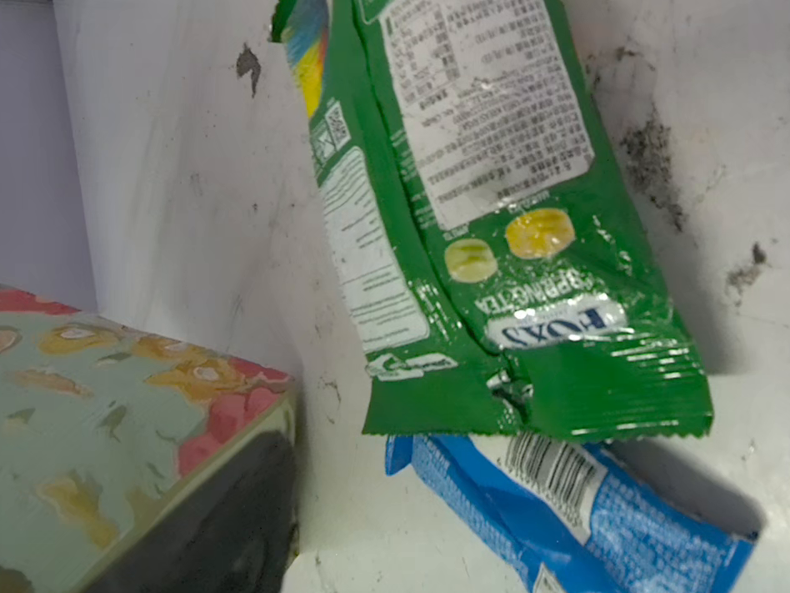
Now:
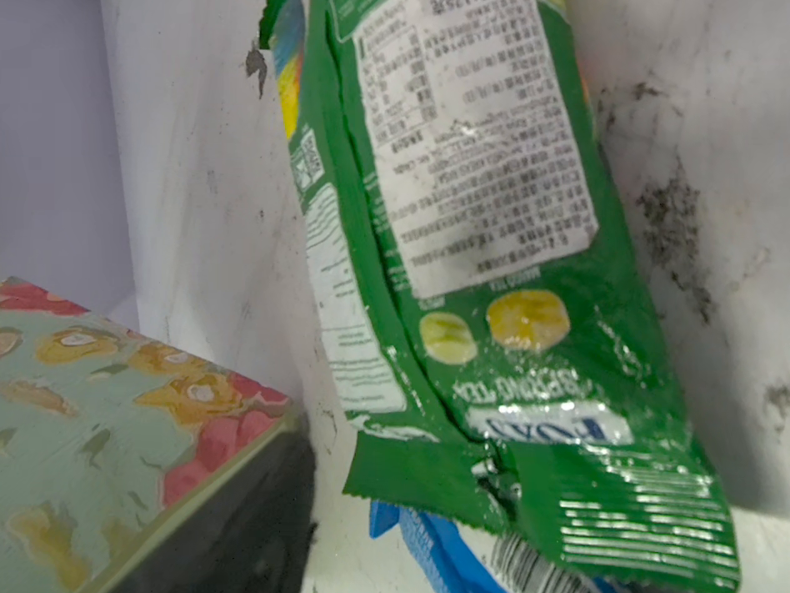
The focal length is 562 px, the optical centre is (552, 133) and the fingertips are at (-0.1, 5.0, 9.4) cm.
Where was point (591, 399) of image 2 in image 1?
[593, 291]
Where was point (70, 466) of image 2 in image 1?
[91, 439]
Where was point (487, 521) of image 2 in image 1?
[501, 426]
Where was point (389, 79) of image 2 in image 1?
[416, 49]
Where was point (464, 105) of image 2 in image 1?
[483, 65]
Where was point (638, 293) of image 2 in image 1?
[627, 207]
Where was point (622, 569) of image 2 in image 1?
[621, 430]
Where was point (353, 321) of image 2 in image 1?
[380, 264]
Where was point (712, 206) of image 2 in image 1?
[680, 138]
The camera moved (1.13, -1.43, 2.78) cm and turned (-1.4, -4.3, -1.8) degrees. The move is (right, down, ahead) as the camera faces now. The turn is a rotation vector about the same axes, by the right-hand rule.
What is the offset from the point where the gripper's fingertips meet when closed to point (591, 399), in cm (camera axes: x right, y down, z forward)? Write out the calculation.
In image 1: (593, 291)
Lens distortion: small
With the camera's turn undone = (593, 291) rotated by (1.4, 4.3, 1.8) degrees = (631, 279)
Disparity in y = 279 - 399 = -120 px
Pixels from centre = 279 - 133 = 146 px
Depth = (focal length × move down - pixels from centre × move ahead) / disparity = (562 × (-1.43) - 146 × 2.78) / (-120) = (-803.66 - 405.88) / (-120) = -1209.54 / (-120) = 10.1 cm
Right of the camera ≈ 0.7 cm
Down from the camera ≈ 4.5 cm
Offset = (right, down, depth) - fingertips = (0.7, 4.5, 10.1) - (-0.1, 5.0, 9.4) = (0.8, -0.5, 0.7) cm
Between the fingers? maybe
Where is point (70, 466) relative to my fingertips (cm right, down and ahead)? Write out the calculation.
In image 1: (91, 439)
Lens distortion: small
With the camera's turn undone = (91, 439) rotated by (1.4, 4.3, 1.8) degrees = (154, 392)
Disparity in x = 154 - 70 = 84 px
Pixels from centre = 154 - 552 = -398 px
Depth = (focal length × move right - pixels from centre × move ahead) / disparity = (562 × 1.13 - (-398) × 2.78) / 84 = (635.06 - (-1106.44)) / 84 = 1741.5 / 84 = 20.7 cm
Right of the camera ≈ -17.8 cm
Down from the camera ≈ 11.5 cm
Offset = (right, down, depth) - fingertips = (-17.8, 11.5, 20.7) - (-0.1, 5.0, 9.4) = (-17.7, 6.5, 11.3) cm
Between the fingers? no
